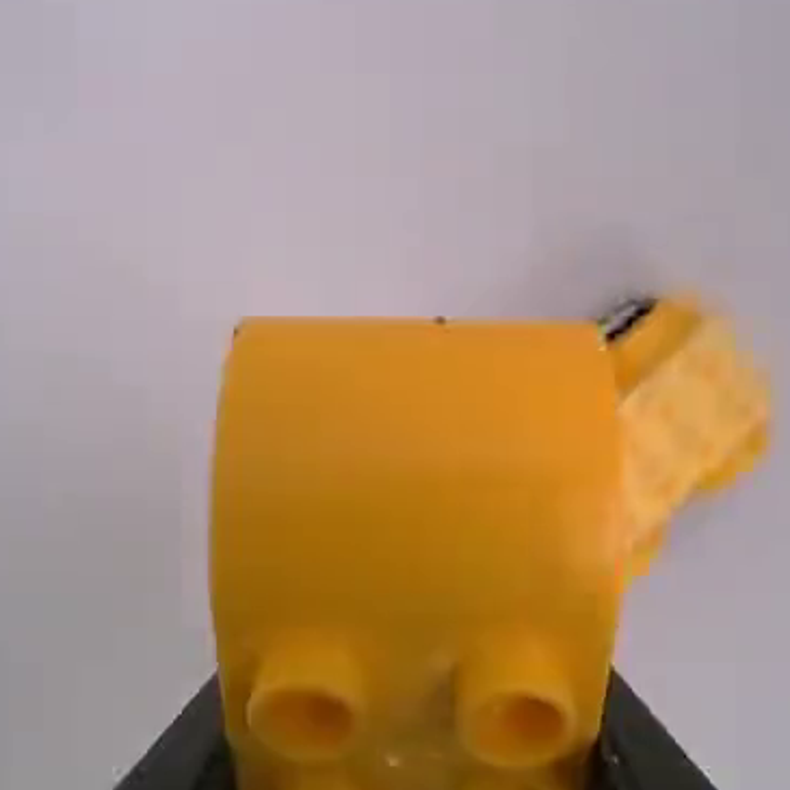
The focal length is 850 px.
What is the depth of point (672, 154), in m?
0.289
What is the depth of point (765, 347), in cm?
29.3
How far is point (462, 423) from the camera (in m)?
0.069
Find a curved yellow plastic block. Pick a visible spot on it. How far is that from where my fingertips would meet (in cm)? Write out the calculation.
Where the fingertips would meet: pixel (412, 700), depth ≈ 9.5 cm
Curved yellow plastic block: pixel (416, 477), depth ≈ 6.8 cm
Forward = object depth − fingertip depth = 6.8 − 9.5 = -2.7 cm
Right of the fingertips ≈ 0.0 cm
Down from the fingertips ≈ -2.8 cm
Total distance = √(forward² + right² + down²) = √((-2.7)² + 0.0² + (-2.8)²) = 3.9 cm
